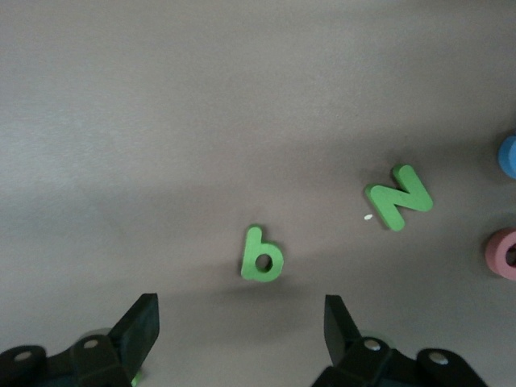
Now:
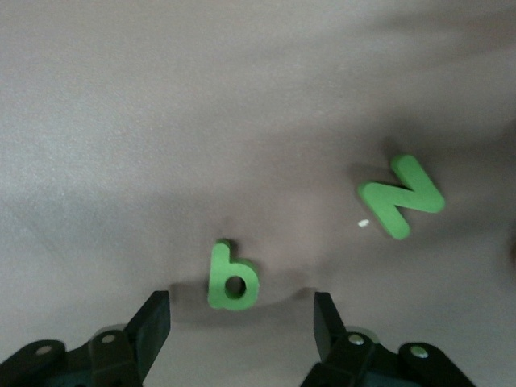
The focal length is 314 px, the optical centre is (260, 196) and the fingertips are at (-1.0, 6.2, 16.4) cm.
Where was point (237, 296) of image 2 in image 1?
[265, 270]
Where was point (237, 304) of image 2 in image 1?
[264, 276]
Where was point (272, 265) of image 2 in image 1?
[294, 247]
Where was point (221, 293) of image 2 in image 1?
[252, 267]
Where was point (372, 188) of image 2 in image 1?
[377, 189]
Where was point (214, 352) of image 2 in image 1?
[242, 315]
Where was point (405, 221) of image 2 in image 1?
[401, 217]
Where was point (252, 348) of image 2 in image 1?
[274, 313]
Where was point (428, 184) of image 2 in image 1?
[421, 188]
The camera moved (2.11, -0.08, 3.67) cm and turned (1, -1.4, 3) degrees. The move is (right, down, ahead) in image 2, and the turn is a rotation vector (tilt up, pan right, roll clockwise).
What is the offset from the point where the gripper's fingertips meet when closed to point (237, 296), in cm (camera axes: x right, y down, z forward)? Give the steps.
Match in image 1: (265, 270)
Lens distortion: small
Corrected for the turn = (265, 270) rotated by (-1, 1.4, -3) degrees = (277, 275)
Shift in x = 277 − 237 = 40 px
Pixels from centre = 277 − 260 = 17 px
Depth = (focal length × move right − pixels from centre × move ahead) / shift = (314 × 2.11 − 17 × 3.67) / 40 = (662.54 − 62.39) / 40 = 600.15 / 40 = 15.0 cm
Right of the camera = (x − centre x) × depth / focal length = (237 − 260) × 15.0 / 314 = -1.1 cm
Down from the camera = (y − centre y) × depth / focal length = (296 − 196) × 15.0 / 314 = 4.8 cm
Offset = (right, down, depth) − fingertips = (-1.1, 4.8, 15.0) − (-1.0, 6.2, 16.4) = (-0.1, -1.4, -1.4) cm
If I closed now, would that point be between the fingertips? maybe
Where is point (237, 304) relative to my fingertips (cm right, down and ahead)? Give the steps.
Match in image 1: (264, 276)
Lens distortion: small
Corrected for the turn = (264, 276) rotated by (-1, 1.4, -3) degrees = (276, 281)
Shift in x = 276 − 237 = 39 px
Pixels from centre = 276 − 260 = 16 px
Depth = (focal length × move right − pixels from centre × move ahead) / shift = (314 × 2.11 − 16 × 3.67) / 39 = (662.54 − 58.72) / 39 = 603.82 / 39 = 15.5 cm
Right of the camera = (x − centre x) × depth / focal length = (237 − 260) × 15.5 / 314 = -1.1 cm
Down from the camera = (y − centre y) × depth / focal length = (304 − 196) × 15.5 / 314 = 5.3 cm
Offset = (right, down, depth) − fingertips = (-1.1, 5.3, 15.5) − (-1.0, 6.2, 16.4) = (-0.1, -0.9, -0.9) cm
If I closed now, would that point be between the fingertips? yes
